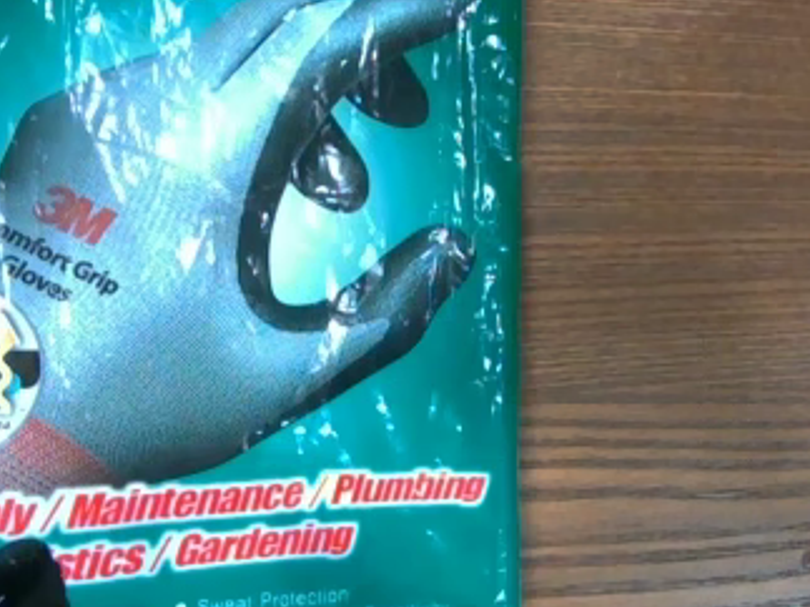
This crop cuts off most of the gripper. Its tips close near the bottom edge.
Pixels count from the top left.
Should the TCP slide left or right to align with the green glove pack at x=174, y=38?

Left

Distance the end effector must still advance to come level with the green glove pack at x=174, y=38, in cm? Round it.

9 centimeters

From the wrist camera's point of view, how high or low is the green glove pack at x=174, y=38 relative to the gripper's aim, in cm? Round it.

5 centimeters up

